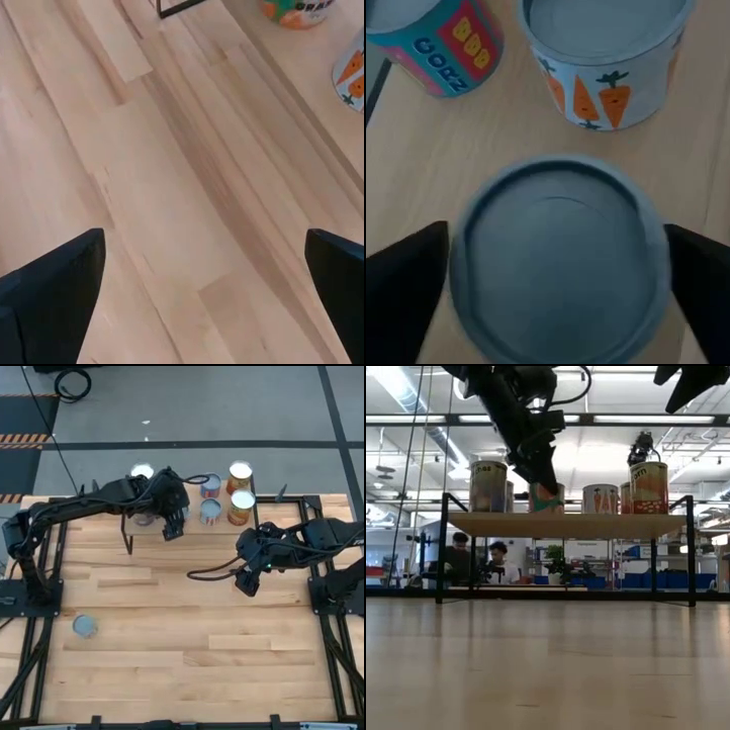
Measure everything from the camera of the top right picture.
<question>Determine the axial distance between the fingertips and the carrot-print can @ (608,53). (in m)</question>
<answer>0.027 meters.</answer>
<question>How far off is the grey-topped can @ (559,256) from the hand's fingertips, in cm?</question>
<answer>1.3 centimeters.</answer>
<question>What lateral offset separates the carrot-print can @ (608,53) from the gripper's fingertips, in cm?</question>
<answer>1.7 centimeters to the right.</answer>
